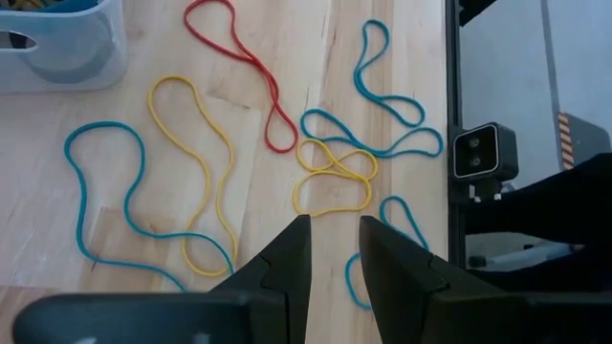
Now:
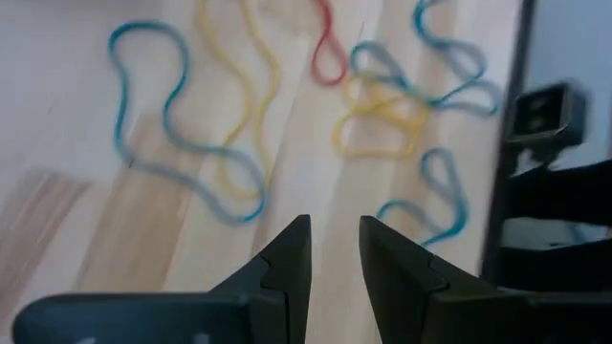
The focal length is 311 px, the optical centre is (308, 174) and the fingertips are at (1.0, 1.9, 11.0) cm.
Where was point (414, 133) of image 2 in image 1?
[369, 184]
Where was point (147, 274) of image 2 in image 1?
out of view
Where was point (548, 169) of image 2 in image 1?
[495, 199]
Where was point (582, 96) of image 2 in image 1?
[509, 134]
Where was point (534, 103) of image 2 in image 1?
[470, 143]
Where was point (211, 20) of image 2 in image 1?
[161, 112]
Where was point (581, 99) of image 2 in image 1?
[509, 137]
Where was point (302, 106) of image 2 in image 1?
[260, 176]
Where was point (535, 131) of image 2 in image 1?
[475, 169]
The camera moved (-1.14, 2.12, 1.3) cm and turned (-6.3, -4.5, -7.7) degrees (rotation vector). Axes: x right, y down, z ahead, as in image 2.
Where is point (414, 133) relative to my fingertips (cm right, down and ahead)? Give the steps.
Same point in image 1: (369, 184)
Lens distortion: small
Without the rotation = (369, 184) rotated by (6.3, 4.5, 7.7) degrees = (395, 160)
Disparity in y = 160 - 133 = 27 px
Pixels from centre = 160 - 174 = -14 px
Depth = (focal length * move down - pixels from centre * move ahead) / disparity = (311 * 2.12 - (-14) * 1.3) / 27 = (659.32 - (-18.2)) / 27 = 677.52 / 27 = 25.1 cm
Right of the camera = (x - centre x) * depth / focal length = (414 - 308) * 25.1 / 311 = 8.6 cm
Down from the camera = (y - centre y) * depth / focal length = (133 - 174) * 25.1 / 311 = -3.3 cm
Offset = (right, down, depth) - fingertips = (8.6, -3.3, 25.1) - (1.0, 1.9, 11.0) = (7.6, -5.2, 14.1) cm
Between the fingers? no
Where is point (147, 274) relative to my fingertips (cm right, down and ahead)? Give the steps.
Same point in image 1: out of view, so can't triangulate
Estimated depth ~ 17.7 cm
Right of the camera ~ -9.3 cm
Down from the camera ~ 5.8 cm
Offset = (right, down, depth) - fingertips = (-9.3, 5.8, 17.7) - (1.0, 1.9, 11.0) = (-10.3, 3.9, 6.7) cm
Between the fingers? no
